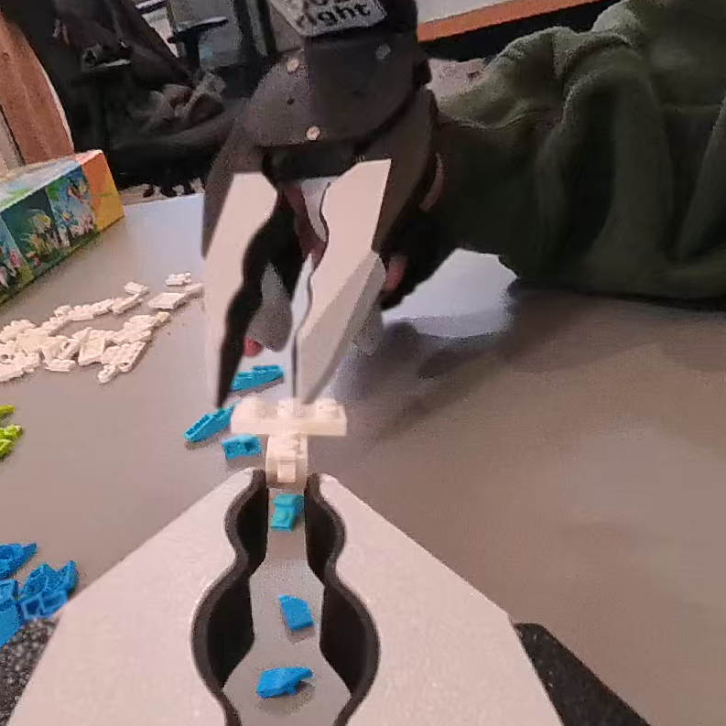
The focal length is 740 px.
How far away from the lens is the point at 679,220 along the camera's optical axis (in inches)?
13.85

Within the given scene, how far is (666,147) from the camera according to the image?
34.8 centimetres

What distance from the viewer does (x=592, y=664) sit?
7.51 inches

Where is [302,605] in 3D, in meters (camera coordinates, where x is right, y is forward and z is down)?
(-0.018, 0.222, 0.078)

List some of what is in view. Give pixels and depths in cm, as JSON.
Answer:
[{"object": "small white lego assembly", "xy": [285, 431], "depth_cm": 15.2}, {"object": "grey table", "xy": [591, 483], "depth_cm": 26.0}]

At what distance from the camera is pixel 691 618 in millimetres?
200

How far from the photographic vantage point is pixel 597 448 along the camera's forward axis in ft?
0.917

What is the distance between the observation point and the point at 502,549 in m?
0.238

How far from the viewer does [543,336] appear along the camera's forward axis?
1.196 ft

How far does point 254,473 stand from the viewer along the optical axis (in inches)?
5.00

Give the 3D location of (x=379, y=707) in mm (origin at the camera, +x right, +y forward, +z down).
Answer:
(2, 76, 39)
